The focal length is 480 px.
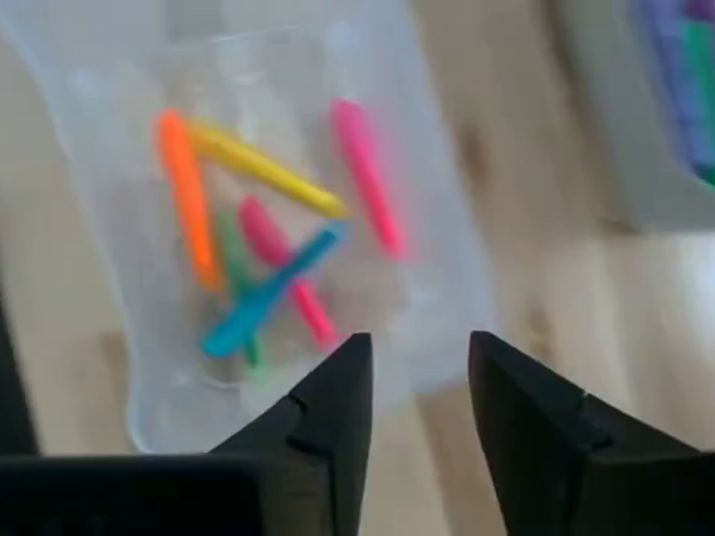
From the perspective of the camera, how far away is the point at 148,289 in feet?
0.80

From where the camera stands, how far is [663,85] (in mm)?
270

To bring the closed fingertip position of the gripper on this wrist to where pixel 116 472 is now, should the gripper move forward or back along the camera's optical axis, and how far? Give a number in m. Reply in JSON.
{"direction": "back", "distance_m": 0.073}

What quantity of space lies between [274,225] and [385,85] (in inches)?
3.93

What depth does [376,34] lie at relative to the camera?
269mm

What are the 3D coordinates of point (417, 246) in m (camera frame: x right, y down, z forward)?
(0.034, -0.012, 0.268)

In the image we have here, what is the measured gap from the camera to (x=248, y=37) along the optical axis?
256mm

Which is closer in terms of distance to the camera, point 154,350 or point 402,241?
point 154,350

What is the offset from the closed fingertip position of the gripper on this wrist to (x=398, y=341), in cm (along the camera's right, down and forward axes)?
(0.7, 2.1, 15.5)

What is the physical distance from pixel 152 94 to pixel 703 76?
12.25 inches

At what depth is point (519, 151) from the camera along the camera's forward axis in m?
0.28

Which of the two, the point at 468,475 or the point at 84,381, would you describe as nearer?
the point at 84,381

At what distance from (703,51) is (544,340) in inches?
7.95

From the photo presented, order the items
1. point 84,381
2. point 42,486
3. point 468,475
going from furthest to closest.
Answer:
point 468,475, point 84,381, point 42,486

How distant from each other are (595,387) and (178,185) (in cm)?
25.9

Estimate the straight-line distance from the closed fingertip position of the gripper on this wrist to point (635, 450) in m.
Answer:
0.06

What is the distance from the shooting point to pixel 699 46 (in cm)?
28.2

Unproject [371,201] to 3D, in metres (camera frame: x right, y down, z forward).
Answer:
(0.008, -0.036, 0.262)

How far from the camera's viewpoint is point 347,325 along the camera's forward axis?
25.8 centimetres

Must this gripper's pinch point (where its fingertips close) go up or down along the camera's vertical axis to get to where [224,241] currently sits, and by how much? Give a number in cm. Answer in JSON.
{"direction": "up", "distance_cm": 3.2}

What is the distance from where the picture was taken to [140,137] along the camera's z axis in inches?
9.65

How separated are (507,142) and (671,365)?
17.2 centimetres

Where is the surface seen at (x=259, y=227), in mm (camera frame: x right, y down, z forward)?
(-50, -21, 250)

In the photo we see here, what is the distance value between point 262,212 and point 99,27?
122mm

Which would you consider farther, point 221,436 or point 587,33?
point 587,33

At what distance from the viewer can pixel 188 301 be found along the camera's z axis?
24.7cm

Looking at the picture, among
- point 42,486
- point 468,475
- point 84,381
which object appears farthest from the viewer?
point 468,475
